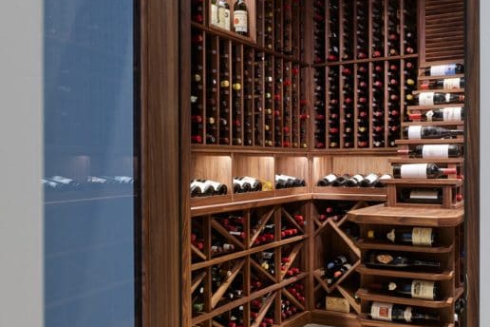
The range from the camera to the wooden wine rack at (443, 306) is 3.0 m.
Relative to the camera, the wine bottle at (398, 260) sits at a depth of 3.1 m.
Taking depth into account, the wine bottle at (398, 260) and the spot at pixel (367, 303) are 0.2 m apart.
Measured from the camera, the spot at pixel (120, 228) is 2.1 m away.
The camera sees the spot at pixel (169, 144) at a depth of 2.2 m.
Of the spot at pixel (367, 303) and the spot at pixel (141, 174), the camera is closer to the spot at pixel (141, 174).
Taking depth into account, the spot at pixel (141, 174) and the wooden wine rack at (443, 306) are 1.4 m apart.
